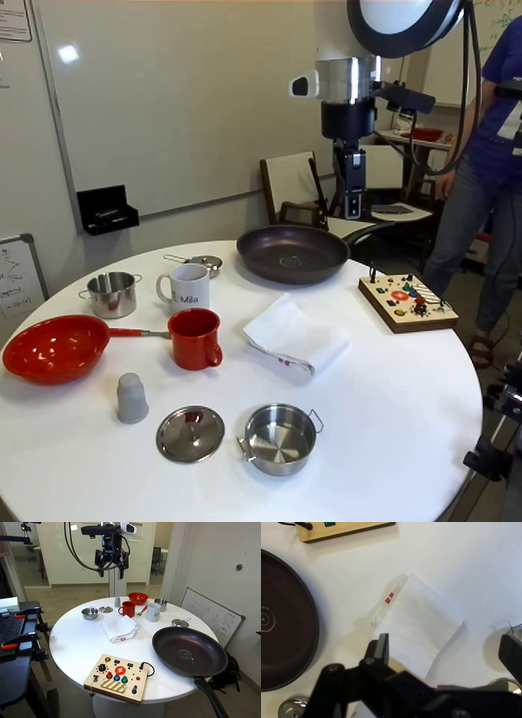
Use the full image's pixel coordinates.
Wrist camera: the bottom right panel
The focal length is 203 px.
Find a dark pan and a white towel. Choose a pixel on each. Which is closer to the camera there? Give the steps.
Dark pan: at (269, 651), depth ~ 48.7 cm
White towel: at (421, 621), depth ~ 43.1 cm
Comparison: 43.1 < 48.7
Closer: white towel
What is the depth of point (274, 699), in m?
0.520
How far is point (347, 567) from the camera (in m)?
0.444
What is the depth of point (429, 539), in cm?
42.4
